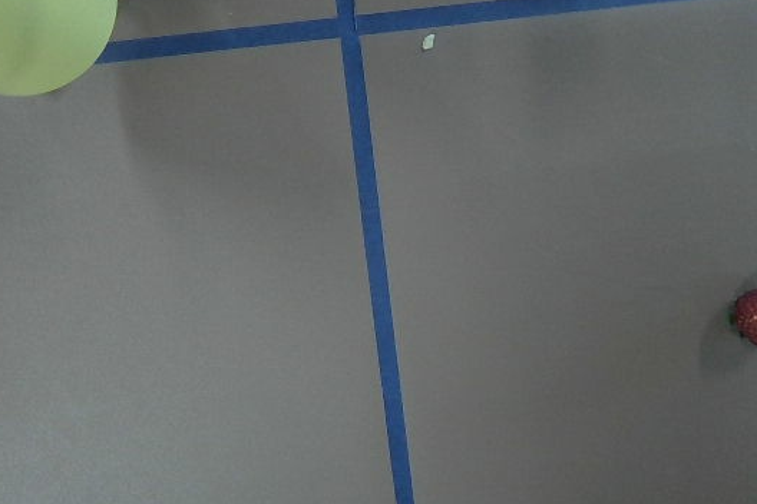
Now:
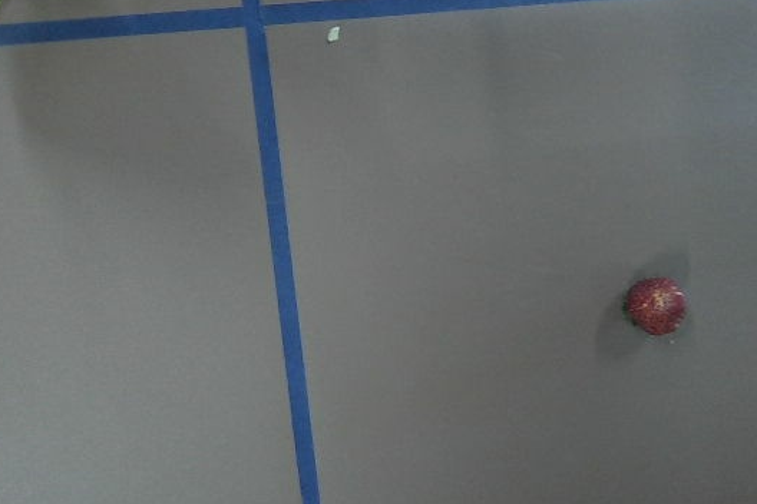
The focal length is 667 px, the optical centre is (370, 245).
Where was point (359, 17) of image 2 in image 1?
[453, 24]
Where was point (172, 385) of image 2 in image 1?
[270, 391]
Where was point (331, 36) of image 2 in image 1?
[426, 44]
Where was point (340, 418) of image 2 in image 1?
[434, 427]
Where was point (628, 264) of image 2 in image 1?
[735, 272]
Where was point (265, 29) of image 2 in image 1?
[360, 39]
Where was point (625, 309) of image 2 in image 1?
[732, 321]
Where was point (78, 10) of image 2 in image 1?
[180, 27]
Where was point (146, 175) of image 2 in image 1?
[246, 186]
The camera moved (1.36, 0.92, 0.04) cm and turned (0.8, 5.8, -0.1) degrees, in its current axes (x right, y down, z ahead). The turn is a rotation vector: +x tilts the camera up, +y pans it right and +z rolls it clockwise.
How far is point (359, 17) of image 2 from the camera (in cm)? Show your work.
Same point in image 1: (453, 24)
Lens distortion: small
Corrected for the turn = (453, 24) rotated by (-0.8, -5.8, 0.1) degrees = (385, 36)
Shift in x = 385 - 359 = 26 px
Pixels from centre = 385 - 370 = 15 px
Depth = (focal length * move right - pixels from centre * move ahead) / shift = (667 * 1.36 - 15 * 0.04) / 26 = (907.12 - 0.6) / 26 = 906.52 / 26 = 34.9 cm
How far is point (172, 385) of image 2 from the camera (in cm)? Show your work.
Same point in image 1: (270, 391)
Lens distortion: small
Corrected for the turn = (270, 391) rotated by (-0.8, -5.8, 0.1) degrees = (199, 404)
Shift in x = 199 - 172 = 27 px
Pixels from centre = 199 - 370 = -171 px
Depth = (focal length * move right - pixels from centre * move ahead) / shift = (667 * 1.36 - (-171) * 0.04) / 27 = (907.12 - (-6.84)) / 27 = 913.96 / 27 = 33.9 cm
